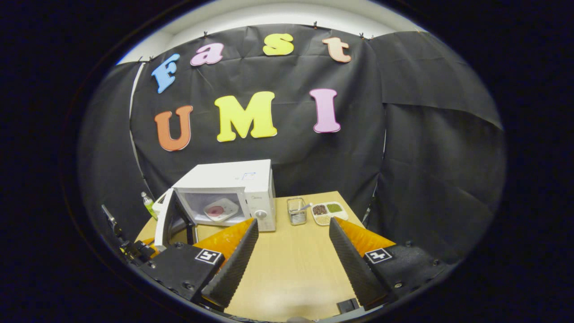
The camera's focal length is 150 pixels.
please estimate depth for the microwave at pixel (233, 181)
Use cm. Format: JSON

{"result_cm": 50.7}

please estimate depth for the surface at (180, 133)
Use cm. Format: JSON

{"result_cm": 66.0}

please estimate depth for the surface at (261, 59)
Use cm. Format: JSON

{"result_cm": 61.5}

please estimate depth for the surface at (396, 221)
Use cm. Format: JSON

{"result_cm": 71.6}

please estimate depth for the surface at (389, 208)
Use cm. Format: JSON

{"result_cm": 81.4}

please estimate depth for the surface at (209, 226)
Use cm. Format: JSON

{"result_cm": 55.2}

